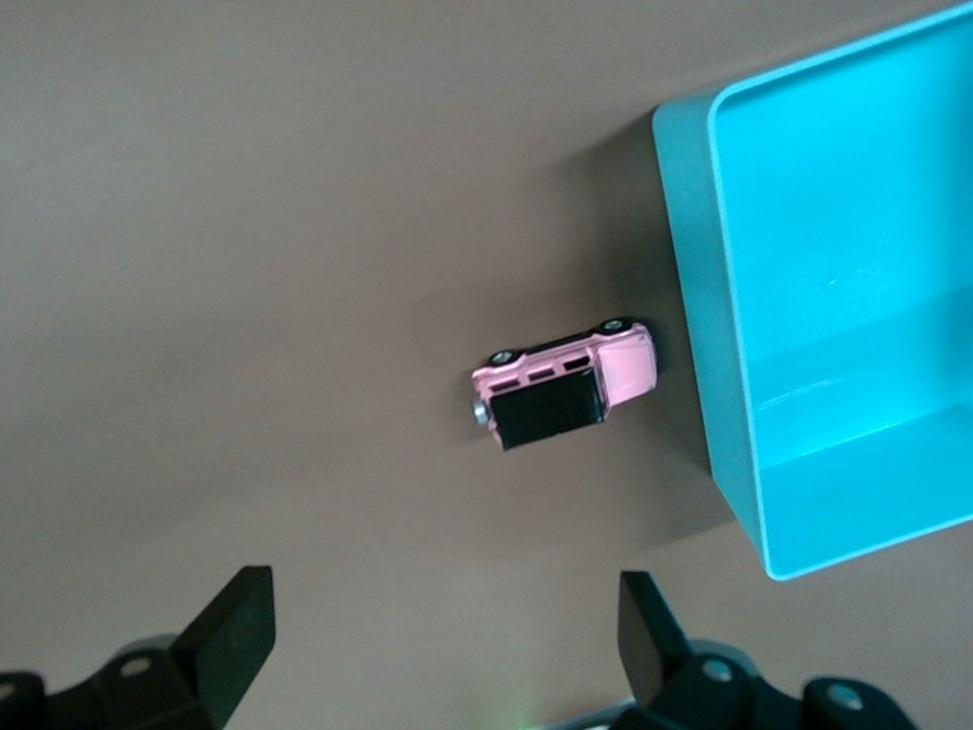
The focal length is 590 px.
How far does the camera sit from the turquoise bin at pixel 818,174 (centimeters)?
39 centimeters
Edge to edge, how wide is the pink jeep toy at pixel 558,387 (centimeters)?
6 centimeters
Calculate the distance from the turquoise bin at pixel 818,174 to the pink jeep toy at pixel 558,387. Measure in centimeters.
23 centimeters
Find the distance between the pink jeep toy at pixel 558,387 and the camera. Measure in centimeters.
39 centimeters
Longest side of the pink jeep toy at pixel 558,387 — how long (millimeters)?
130 millimeters
